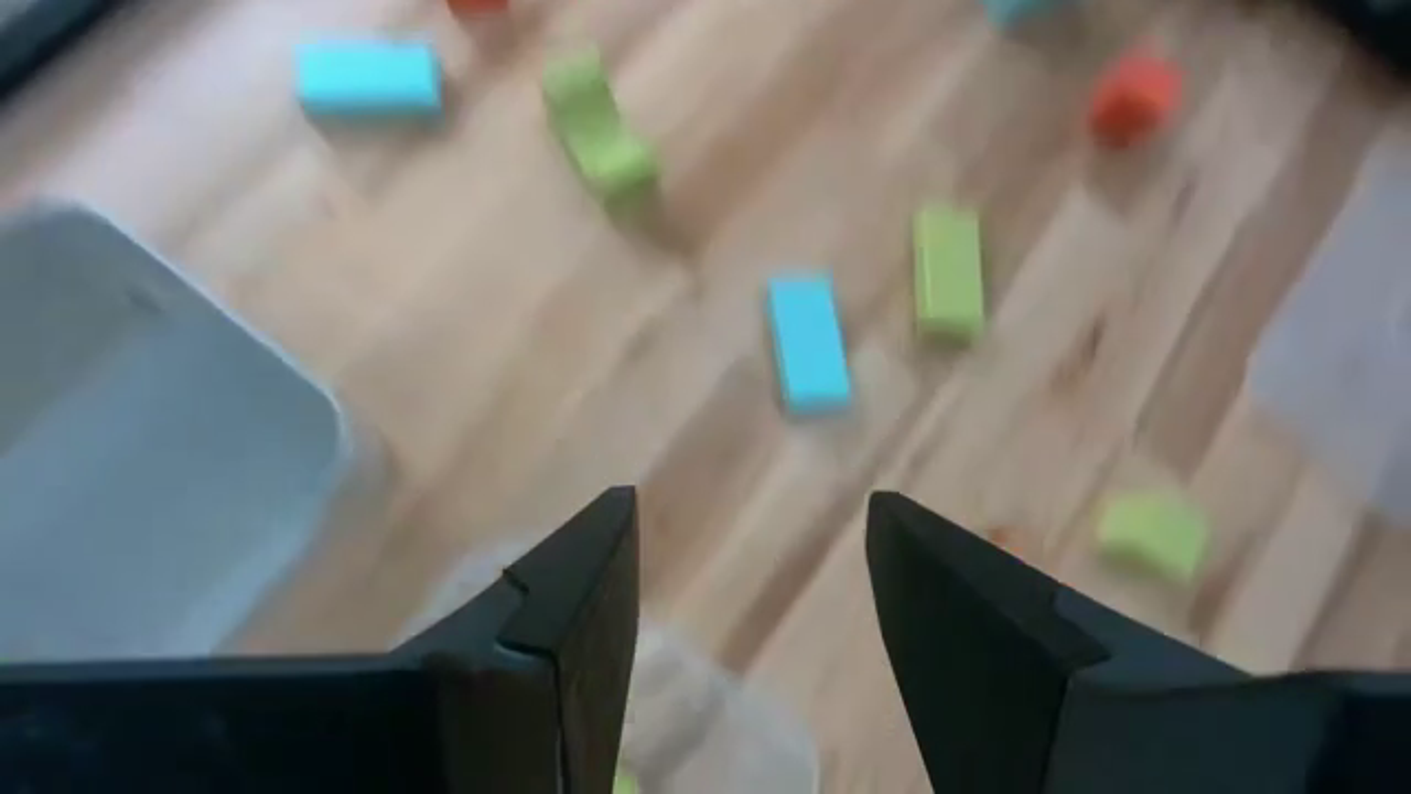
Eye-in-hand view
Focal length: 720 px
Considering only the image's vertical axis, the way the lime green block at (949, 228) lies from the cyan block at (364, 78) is down.
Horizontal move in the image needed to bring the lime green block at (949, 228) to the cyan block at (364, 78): left.
